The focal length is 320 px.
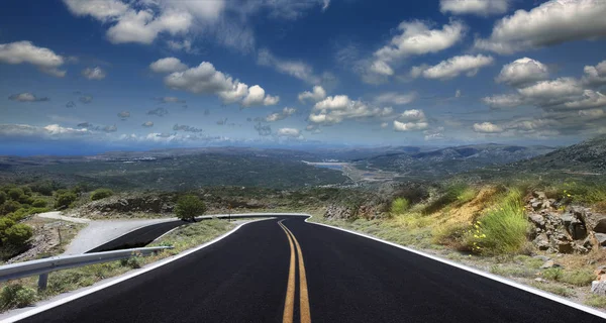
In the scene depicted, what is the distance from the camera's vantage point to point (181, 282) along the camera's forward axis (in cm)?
670

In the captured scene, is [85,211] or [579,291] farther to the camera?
[85,211]

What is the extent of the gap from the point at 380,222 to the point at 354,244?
364 inches

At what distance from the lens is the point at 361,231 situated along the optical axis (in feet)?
64.9

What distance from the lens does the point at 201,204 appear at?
53719mm

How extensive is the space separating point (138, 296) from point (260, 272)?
2845 mm

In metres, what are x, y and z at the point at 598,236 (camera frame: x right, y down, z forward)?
(7.22, 1.84, 7.75)

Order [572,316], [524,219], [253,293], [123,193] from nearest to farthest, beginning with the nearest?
[572,316] → [253,293] → [524,219] → [123,193]

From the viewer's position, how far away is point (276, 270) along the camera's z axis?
7.91 metres

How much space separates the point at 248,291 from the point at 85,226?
50.8 meters

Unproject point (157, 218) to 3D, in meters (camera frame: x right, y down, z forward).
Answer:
(-27.66, 10.82, 60.12)

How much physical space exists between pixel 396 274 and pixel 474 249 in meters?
4.62

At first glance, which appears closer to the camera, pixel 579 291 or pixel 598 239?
pixel 579 291

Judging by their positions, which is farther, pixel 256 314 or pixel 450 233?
pixel 450 233

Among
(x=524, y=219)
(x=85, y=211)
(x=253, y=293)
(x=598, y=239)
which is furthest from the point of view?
(x=85, y=211)

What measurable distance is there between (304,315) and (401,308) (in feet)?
5.04

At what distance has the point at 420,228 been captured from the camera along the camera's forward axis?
1598 centimetres

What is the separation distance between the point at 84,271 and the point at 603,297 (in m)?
11.2

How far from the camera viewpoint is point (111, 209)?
61.8 metres

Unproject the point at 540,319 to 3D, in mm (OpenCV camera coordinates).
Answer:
(3260, 2166, 4348)

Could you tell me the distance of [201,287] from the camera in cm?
622

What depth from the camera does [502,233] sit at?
32.9 feet

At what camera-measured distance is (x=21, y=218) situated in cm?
5628
